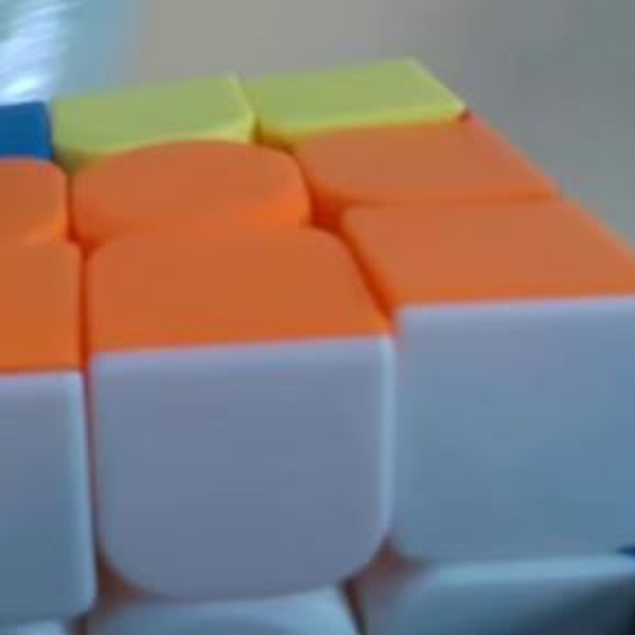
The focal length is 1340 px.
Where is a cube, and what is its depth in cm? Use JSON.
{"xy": [537, 328], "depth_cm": 7.8}
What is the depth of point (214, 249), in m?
0.09
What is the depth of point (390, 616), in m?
0.08
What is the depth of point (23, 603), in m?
0.08
